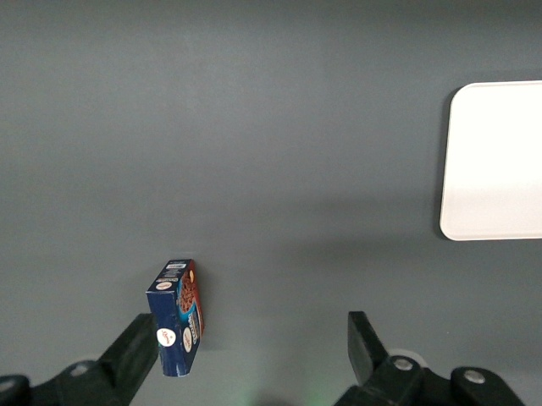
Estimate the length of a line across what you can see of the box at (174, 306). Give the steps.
Actual span ≈ 18.7 cm
Edges: (168, 262), (185, 374)
Span in the image = √((185 - 168)² + (374 - 262)²) = 113 px
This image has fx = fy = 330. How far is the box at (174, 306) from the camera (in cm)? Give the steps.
Distance from the camera = focal length × actual span / span in the image = 330 × 18.7 / 113 = 54.6 cm
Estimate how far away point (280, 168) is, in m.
0.553
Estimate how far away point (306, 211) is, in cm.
57.5
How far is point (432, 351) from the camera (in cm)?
65.4
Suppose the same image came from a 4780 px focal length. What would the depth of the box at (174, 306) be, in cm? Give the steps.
Distance from the camera = focal length × actual span / span in the image = 4780 × 18.7 / 113 = 791.0 cm
